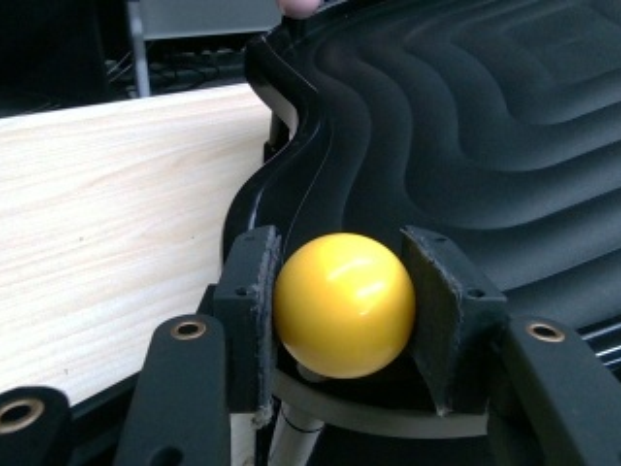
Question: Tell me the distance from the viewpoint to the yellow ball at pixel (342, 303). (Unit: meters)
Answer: 0.08 m.

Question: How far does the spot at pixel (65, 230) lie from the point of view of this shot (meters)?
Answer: 0.27 m.

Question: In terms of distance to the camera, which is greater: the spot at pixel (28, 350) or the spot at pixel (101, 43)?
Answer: The spot at pixel (101, 43).

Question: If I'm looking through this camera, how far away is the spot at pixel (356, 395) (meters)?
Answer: 0.09 m.

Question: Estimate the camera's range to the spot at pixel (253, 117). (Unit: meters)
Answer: 0.40 m.

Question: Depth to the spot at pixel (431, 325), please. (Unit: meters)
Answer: 0.08 m.

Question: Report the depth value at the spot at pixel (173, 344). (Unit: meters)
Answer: 0.06 m.

